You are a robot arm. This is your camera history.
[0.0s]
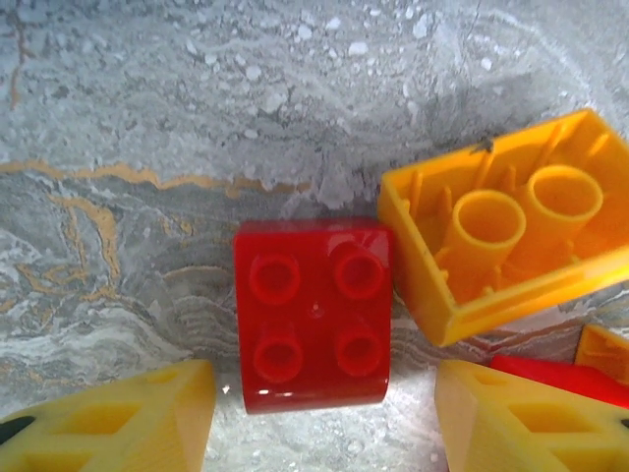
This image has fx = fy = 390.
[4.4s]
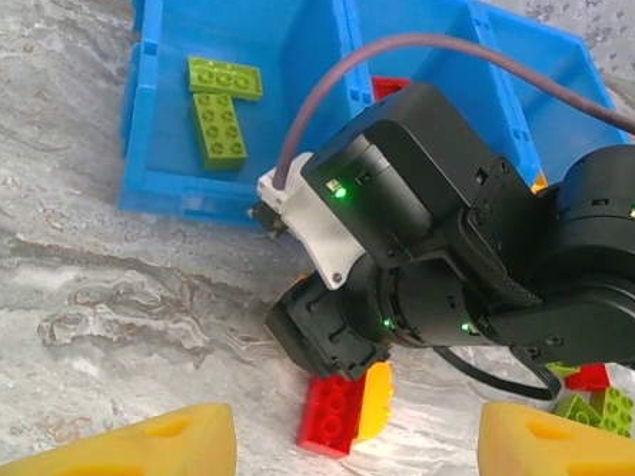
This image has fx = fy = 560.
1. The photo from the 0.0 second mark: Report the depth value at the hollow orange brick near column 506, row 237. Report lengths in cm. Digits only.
7.2
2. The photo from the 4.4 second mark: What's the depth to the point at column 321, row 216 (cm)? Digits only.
32.7
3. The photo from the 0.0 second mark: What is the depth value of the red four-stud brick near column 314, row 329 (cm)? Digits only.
7.7
